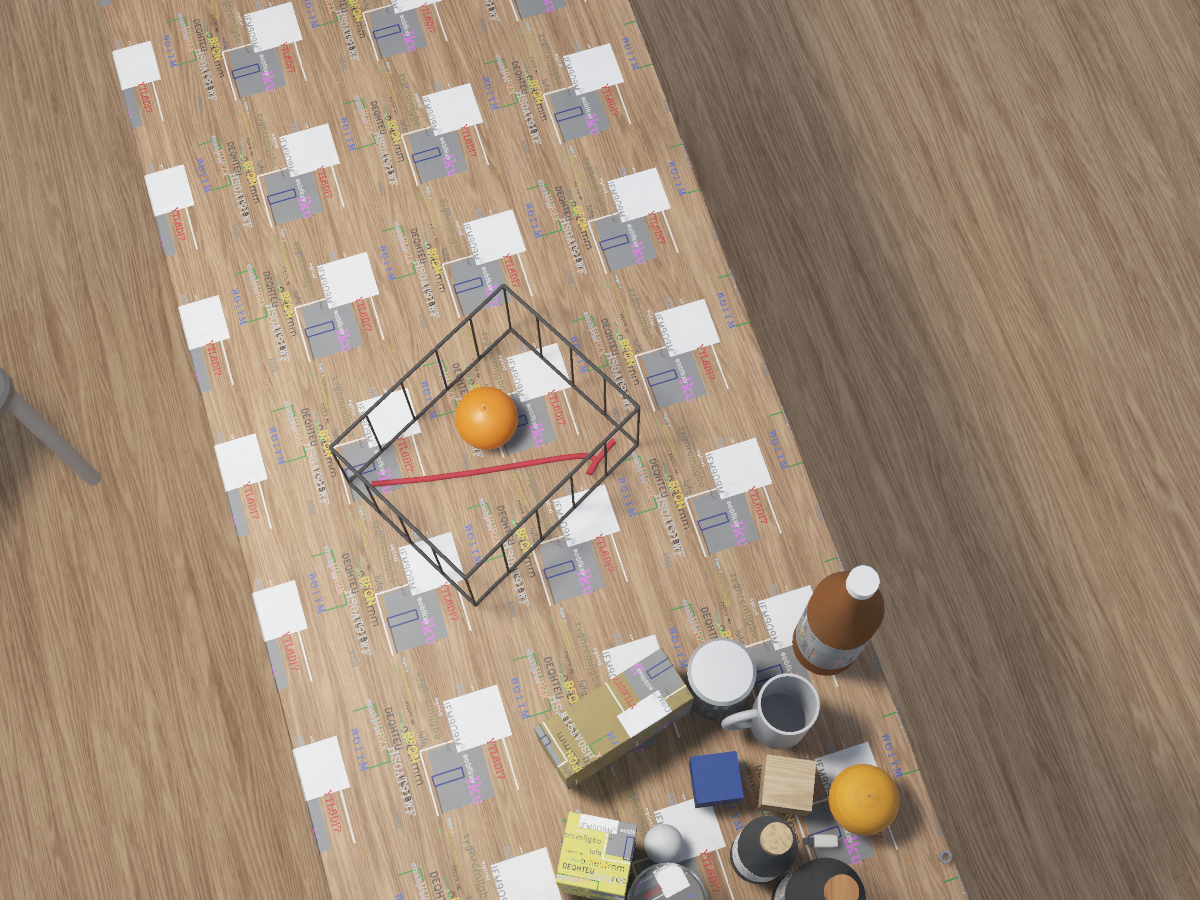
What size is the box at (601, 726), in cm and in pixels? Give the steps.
Real span ≈ 16.5 cm
Opposite edges: (549, 759), (680, 677)
Span in pixels = √((680 - 549)² + (759 - 677)²) = 155 px
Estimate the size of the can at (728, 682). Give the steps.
Real span ≈ 7.1 cm
Opposite edges: (688, 665), (750, 692)
Span in pixels = √((750 - 688)² + (692 - 665)²) = 68 px
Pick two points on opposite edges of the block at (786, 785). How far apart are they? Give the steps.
Real span ≈ 5.8 cm
Opposite edges: (760, 782), (813, 788)
Span in pixels = √((813 - 760)² + (788 - 782)²) = 53 px
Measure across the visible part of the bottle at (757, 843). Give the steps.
Real span ≈ 5.6 cm
Opposite edges: (743, 829), (784, 870)
Span in pixels = √((784 - 743)² + (870 - 829)²) = 58 px
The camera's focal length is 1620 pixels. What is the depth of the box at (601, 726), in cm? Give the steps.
Distance = focal length · real span / span in pixels = 1620 · 16.5 / 155 = 172.5 cm
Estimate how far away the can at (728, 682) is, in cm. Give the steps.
Distance = focal length · real span / span in pixels = 1620 · 7.1 / 68 = 169.1 cm
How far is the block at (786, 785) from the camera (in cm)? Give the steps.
Distance = focal length · real span / span in pixels = 1620 · 5.8 / 53 = 177.3 cm
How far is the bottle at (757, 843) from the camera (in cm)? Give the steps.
Distance = focal length · real span / span in pixels = 1620 · 5.6 / 58 = 156.4 cm
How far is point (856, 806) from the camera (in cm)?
172.5
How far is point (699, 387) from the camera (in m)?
1.946
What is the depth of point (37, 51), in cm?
308.3
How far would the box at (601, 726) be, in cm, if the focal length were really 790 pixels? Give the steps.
Distance = focal length · real span / span in pixels = 790 · 16.5 / 155 = 84.1 cm
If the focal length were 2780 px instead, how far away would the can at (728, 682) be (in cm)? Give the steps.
Distance = focal length · real span / span in pixels = 2780 · 7.1 / 68 = 290.3 cm
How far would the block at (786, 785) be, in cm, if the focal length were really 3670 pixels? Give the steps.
Distance = focal length · real span / span in pixels = 3670 · 5.8 / 53 = 401.6 cm
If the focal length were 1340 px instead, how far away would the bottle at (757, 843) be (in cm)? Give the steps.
Distance = focal length · real span / span in pixels = 1340 · 5.6 / 58 = 129.4 cm
